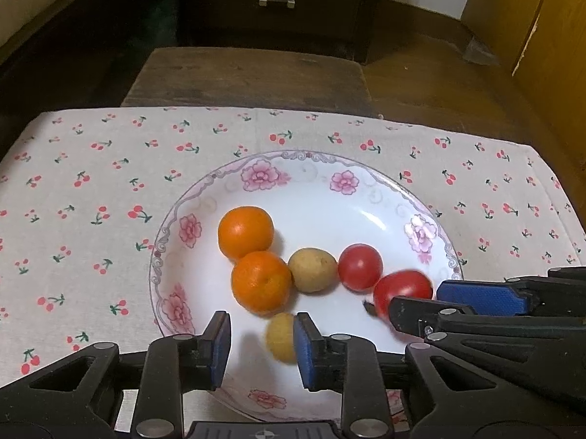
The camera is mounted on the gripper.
Q1. Calculate the distance from the cherry-print cloth seen at 45,269 to the yellow-green oval fruit seen at 315,269.
A1. 17.9 centimeters.

Q2. Is the breadth of the small red tomato seen at 361,267 smaller than 1.5 centimeters?
A2. No.

Q3. What depth does the camera see the small red tomato seen at 361,267 at?
A3. 20.9 centimeters.

Q4. Looking at the picture, what's the actual width of the yellow-green oval fruit seen at 315,269?
A4. 2.7 centimeters.

Q5. Q: distance between the small red tomato seen at 361,267 and the white flowered plate seen at 326,201?
A5. 6.6 centimeters.

